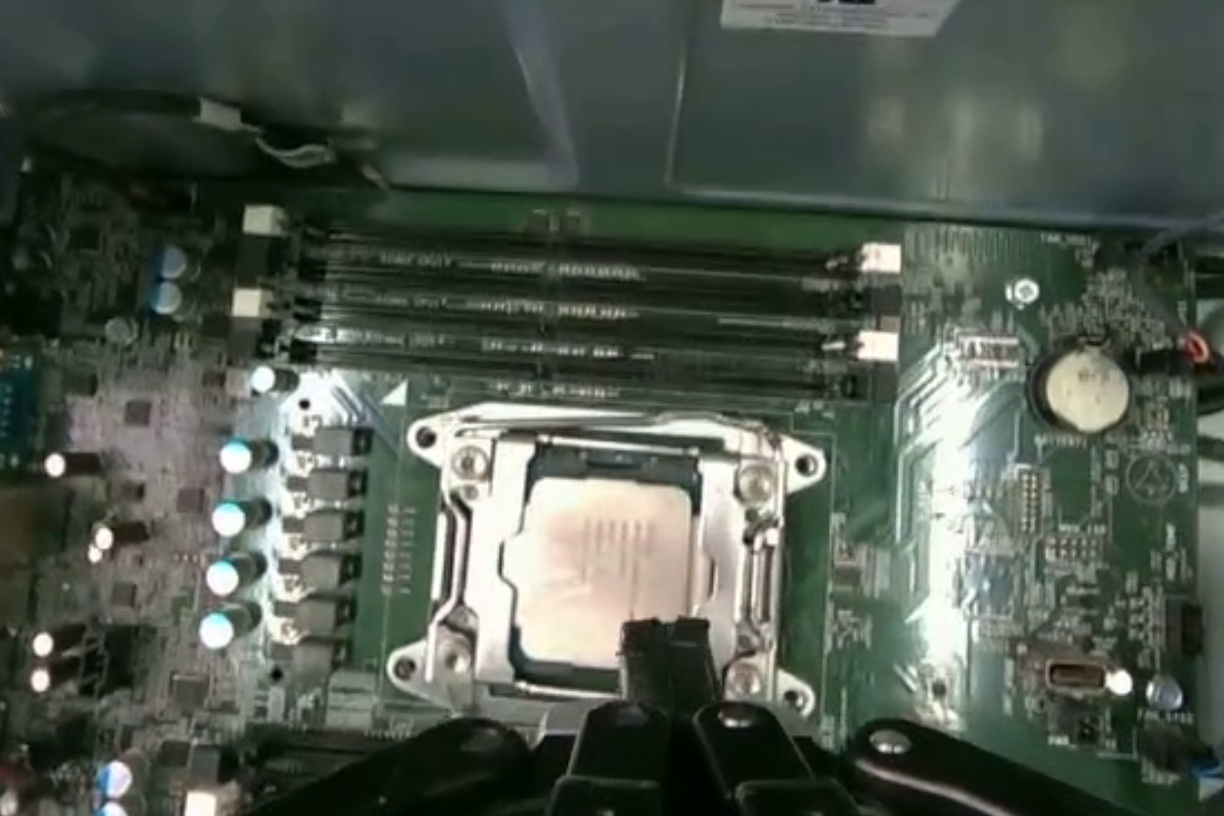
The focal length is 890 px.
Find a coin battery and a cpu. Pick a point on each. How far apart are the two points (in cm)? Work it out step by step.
Coin battery: pixel (1077, 391), depth ≈ 21.4 cm
Cpu: pixel (598, 554), depth ≈ 21.1 cm
Difference across the image ≈ 12.3 cm
Depth difference = 21.4 - 21.1 = 0.3 cm
Total distance = √(difference across the image² + depth difference²) = √(12.3² + 0.3²) = 12.3 cm
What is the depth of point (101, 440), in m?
0.23
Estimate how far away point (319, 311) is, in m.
0.22
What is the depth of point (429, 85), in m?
0.16
